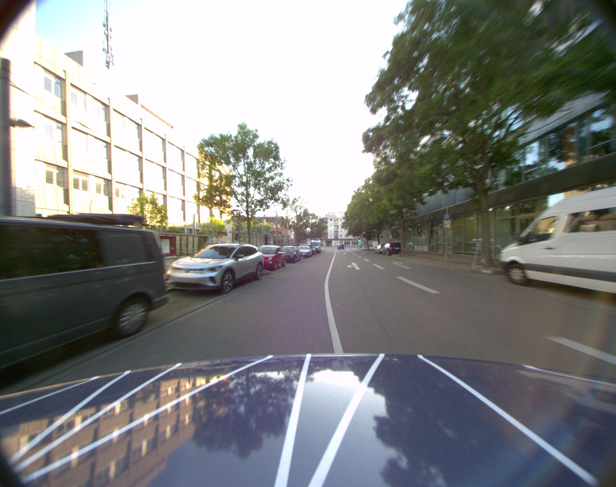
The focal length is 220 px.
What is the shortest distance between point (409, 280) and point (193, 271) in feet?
27.4

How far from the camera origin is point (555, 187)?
9.73 metres

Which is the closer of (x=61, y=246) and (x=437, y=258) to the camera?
(x=61, y=246)

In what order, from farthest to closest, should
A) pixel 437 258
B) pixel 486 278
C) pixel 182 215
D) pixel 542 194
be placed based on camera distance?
pixel 182 215 > pixel 437 258 > pixel 542 194 > pixel 486 278

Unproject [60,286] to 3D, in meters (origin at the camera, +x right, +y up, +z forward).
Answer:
(-3.20, -0.52, 2.79)

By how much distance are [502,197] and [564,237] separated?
28.6 ft

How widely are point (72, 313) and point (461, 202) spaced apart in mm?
22867

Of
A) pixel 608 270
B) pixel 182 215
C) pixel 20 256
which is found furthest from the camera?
pixel 182 215

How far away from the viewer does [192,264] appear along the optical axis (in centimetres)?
720

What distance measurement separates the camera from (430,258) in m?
18.4

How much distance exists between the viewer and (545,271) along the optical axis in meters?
5.89

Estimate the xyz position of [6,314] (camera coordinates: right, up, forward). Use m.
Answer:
(-3.25, -0.73, 2.32)

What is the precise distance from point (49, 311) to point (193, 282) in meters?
3.67

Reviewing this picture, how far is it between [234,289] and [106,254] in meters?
5.16

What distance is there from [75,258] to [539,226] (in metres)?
10.4

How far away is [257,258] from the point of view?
9661mm

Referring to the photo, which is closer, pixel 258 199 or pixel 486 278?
pixel 486 278

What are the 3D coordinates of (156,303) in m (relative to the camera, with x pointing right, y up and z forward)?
(-3.02, -1.14, 4.27)

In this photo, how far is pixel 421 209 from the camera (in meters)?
27.4

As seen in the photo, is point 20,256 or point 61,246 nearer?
point 20,256

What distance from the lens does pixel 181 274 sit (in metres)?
6.45

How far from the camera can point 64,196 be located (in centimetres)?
2277

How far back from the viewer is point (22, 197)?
17708 millimetres
